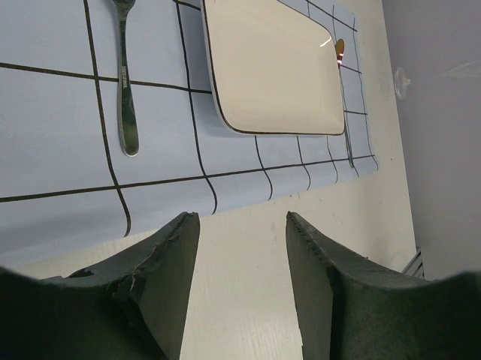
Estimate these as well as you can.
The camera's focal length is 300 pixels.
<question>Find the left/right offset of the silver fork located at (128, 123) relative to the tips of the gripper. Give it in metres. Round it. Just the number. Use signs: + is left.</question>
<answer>0.09</answer>
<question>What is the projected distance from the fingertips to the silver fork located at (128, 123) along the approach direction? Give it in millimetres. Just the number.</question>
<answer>95</answer>
